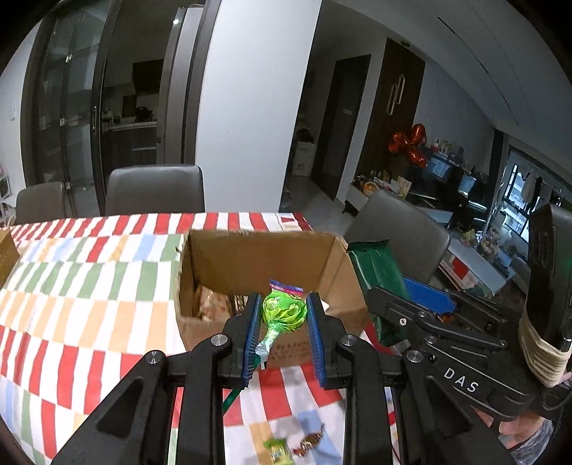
Measure the straight-line distance from the point at [199, 314] to the point at [361, 153]. In meters, please. -> 2.49 m
Looking from the camera, how much further away is the point at [385, 117] than the point at [285, 232] (meters)? -> 1.66 m
Camera distance of the point at [361, 153] (meters)? -> 2.26 m
So how far is the point at [385, 117] from the point at [285, 232] (meters)? -> 2.46 m
